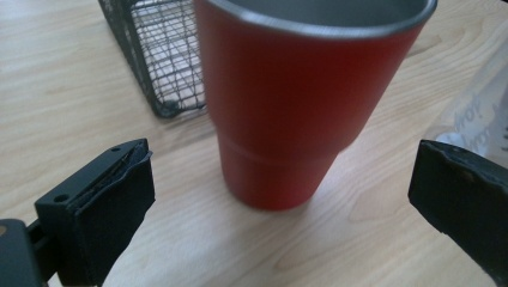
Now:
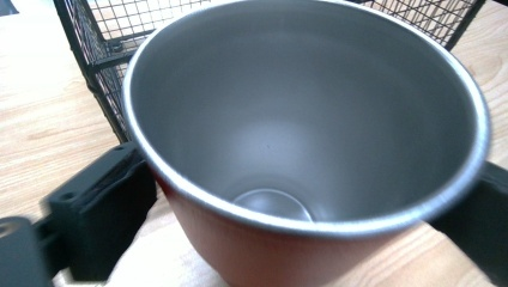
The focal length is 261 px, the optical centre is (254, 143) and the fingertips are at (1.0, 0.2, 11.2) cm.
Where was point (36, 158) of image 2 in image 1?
[56, 108]
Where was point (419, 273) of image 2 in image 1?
[396, 184]
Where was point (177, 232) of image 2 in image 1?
[190, 162]
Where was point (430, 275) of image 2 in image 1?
[405, 185]
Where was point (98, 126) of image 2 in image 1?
[111, 83]
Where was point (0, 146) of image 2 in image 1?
[19, 100]
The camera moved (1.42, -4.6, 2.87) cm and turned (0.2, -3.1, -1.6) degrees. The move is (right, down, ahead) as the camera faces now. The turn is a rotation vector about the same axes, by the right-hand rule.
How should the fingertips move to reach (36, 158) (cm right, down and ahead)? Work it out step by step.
Match in image 1: (56, 108)
Lens distortion: small
Without the rotation = (56, 108) rotated by (-0.2, 3.1, 1.6) degrees = (78, 105)
Disparity in y = 105 - 158 = -53 px
Pixels from centre = 105 - 143 = -38 px
Depth = (focal length * move down - pixels from centre * move ahead) / disparity = (261 * (-4.6) - (-38) * 2.87) / (-53) = (-1200.6 - (-109.06)) / (-53) = -1091.54 / (-53) = 20.6 cm
Right of the camera: about -17.4 cm
Down from the camera: about 1.2 cm
Offset = (right, down, depth) - fingertips = (-17.4, 1.2, 20.6) - (1.0, 0.2, 11.2) = (-18.4, 1.0, 9.4) cm
Between the fingers? no
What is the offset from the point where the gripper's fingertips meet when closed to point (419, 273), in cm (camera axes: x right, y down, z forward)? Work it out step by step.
Match in image 1: (396, 184)
Lens distortion: small
Without the rotation = (396, 184) rotated by (-0.2, 3.1, 1.6) degrees = (414, 191)
Disparity in y = 191 - 273 = -82 px
Pixels from centre = 191 - 143 = 48 px
Depth = (focal length * move down - pixels from centre * move ahead) / disparity = (261 * (-4.6) - 48 * 2.87) / (-82) = (-1200.6 - 137.76) / (-82) = -1338.36 / (-82) = 16.3 cm
Right of the camera: about 10.5 cm
Down from the camera: about 8.2 cm
Offset = (right, down, depth) - fingertips = (10.5, 8.2, 16.3) - (1.0, 0.2, 11.2) = (9.5, 8.0, 5.1) cm
Between the fingers? no
